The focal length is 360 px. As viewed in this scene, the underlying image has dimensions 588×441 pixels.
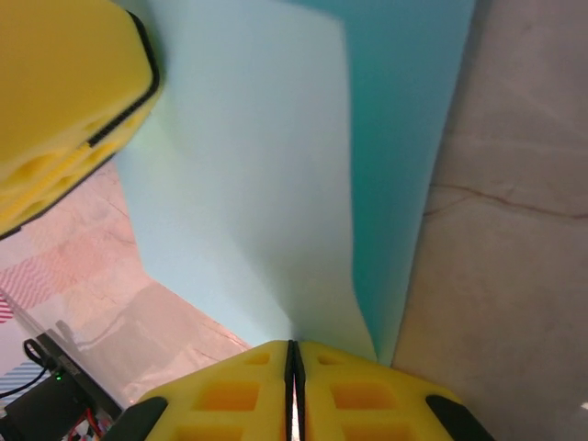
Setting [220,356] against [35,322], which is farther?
[35,322]

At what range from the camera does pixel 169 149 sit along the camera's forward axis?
0.090 metres

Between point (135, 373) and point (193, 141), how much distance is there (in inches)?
7.86

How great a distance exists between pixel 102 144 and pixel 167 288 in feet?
0.210

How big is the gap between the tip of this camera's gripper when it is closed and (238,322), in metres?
0.023

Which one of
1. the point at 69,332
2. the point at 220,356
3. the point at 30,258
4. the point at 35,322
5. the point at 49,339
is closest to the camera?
the point at 220,356

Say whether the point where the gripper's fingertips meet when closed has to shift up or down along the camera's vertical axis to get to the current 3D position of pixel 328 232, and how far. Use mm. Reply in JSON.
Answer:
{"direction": "up", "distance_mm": 33}

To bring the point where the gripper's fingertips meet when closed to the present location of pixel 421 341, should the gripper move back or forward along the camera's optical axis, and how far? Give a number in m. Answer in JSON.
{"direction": "back", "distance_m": 0.027}

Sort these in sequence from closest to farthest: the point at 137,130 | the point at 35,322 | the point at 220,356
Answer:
1. the point at 137,130
2. the point at 220,356
3. the point at 35,322

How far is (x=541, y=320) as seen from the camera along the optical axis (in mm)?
51

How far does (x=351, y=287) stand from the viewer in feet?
0.234

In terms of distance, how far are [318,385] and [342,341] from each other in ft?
0.054

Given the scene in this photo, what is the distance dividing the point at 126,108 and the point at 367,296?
0.202 feet

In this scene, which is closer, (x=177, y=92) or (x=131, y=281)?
(x=177, y=92)

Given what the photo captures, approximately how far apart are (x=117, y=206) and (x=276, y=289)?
0.073 meters

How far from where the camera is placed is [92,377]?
1.182 feet

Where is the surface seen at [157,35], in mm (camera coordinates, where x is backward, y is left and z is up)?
(-74, 27, 38)

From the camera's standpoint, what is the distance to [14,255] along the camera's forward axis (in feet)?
1.067

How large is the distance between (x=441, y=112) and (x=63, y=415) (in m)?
0.462

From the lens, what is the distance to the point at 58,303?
0.293 meters

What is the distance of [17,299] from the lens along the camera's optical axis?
47.7 cm

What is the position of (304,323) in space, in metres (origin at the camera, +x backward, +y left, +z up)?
(-0.087, -0.004, -0.025)

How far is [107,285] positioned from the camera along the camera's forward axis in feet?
0.585

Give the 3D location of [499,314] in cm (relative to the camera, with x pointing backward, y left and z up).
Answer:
(-5.4, -3.2, -1.4)

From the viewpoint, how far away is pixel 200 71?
0.071 metres

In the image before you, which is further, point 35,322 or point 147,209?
point 35,322

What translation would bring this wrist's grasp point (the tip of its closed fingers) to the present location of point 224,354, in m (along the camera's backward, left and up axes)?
(-0.032, 0.024, -0.011)
